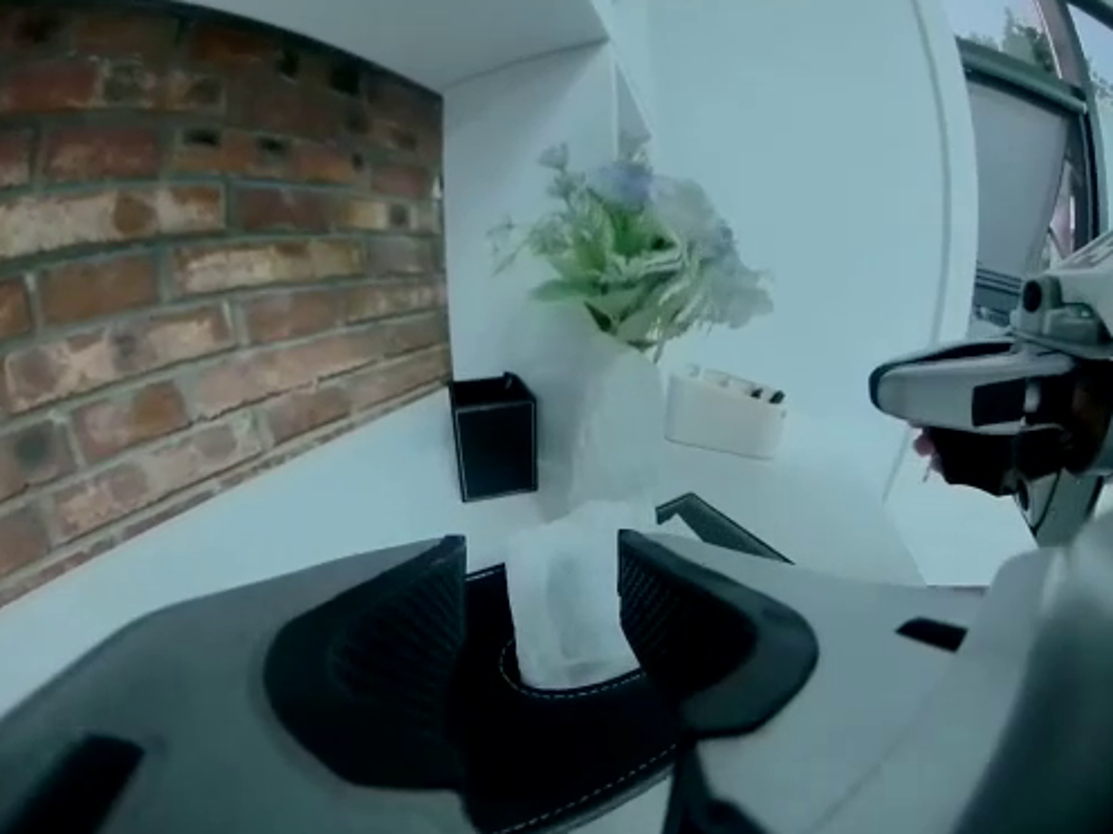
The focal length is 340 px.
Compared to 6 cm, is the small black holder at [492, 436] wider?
yes

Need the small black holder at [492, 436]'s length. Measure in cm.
Around 14.2 cm, longest side.

